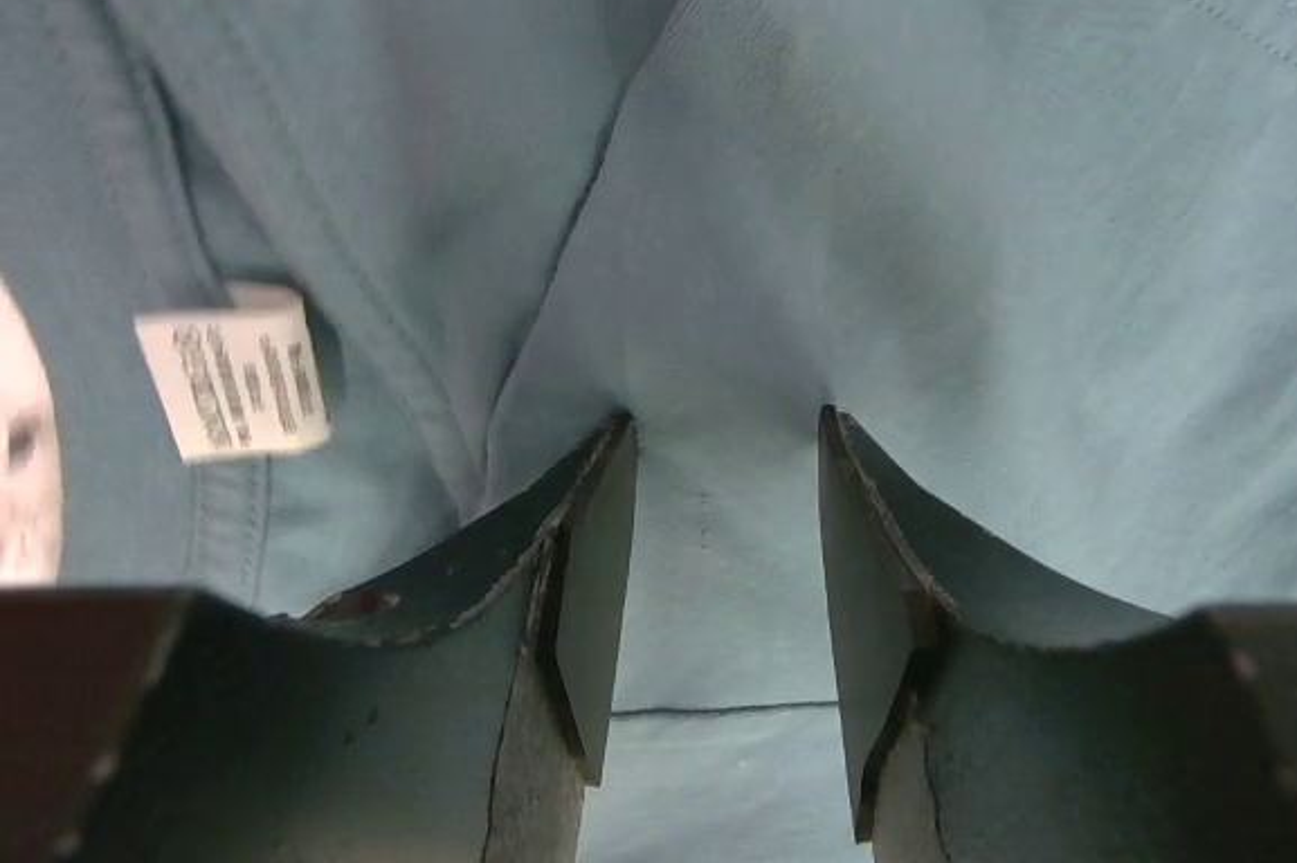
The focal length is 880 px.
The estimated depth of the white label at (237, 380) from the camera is 128 millimeters.
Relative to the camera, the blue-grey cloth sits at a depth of 140 millimeters.
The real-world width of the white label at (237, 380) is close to 22 millimeters.
